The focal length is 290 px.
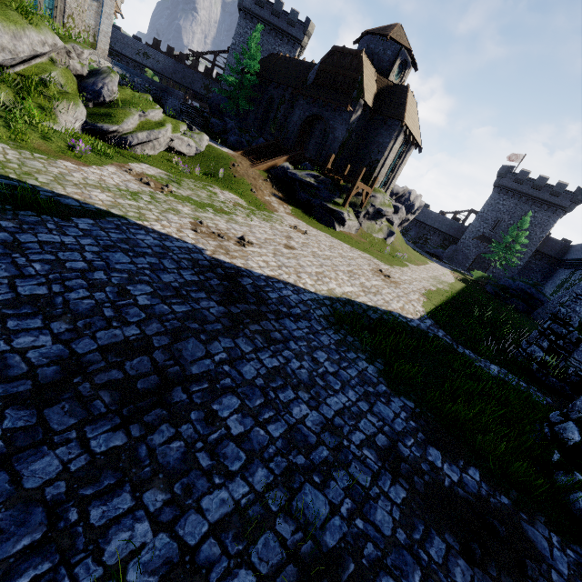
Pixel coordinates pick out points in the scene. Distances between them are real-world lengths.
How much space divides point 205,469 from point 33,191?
7.58 metres

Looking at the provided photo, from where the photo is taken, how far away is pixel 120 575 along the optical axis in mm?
2248

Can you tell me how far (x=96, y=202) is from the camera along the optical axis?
7898 millimetres

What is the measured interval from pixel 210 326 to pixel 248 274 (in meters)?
2.98

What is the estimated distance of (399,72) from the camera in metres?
28.0

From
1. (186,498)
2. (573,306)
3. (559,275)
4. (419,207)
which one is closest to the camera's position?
(186,498)

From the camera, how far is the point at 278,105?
3206cm

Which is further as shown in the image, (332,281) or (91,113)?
(91,113)

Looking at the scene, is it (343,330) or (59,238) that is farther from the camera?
(343,330)

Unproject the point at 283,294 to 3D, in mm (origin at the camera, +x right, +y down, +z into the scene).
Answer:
(-214, 88, 8062)

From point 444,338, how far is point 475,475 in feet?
22.1

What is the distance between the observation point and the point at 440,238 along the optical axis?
56.1 metres

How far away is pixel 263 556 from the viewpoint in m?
2.91

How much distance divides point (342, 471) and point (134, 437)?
2817 millimetres

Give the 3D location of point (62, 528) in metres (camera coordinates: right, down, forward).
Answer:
(-1.96, 2.03, 2.49)

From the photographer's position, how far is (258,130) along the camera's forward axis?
1358 inches

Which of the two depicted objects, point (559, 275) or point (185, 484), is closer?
point (185, 484)

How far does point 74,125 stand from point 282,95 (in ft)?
80.7

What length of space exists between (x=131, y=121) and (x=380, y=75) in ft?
73.3

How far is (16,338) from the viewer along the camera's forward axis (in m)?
3.74

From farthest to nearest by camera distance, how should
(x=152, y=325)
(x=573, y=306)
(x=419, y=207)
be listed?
(x=419, y=207) → (x=573, y=306) → (x=152, y=325)

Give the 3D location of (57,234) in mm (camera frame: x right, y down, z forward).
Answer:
(-4587, -1118, 5723)

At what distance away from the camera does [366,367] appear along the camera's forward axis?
702cm
